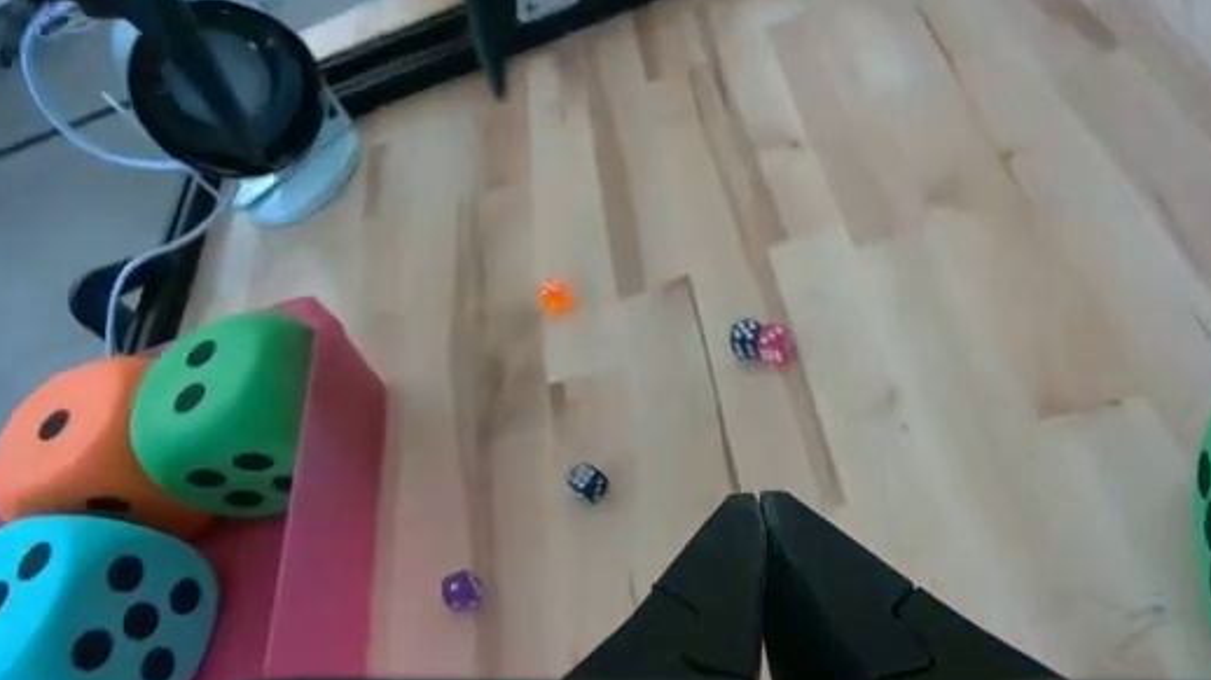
Tell me the distance from the camera to the teal die at 80,594. Use mm. Approximately 316 millimeters.
Wider than 130 millimeters? I mean the green die at 220,400. Reply YES or NO. NO.
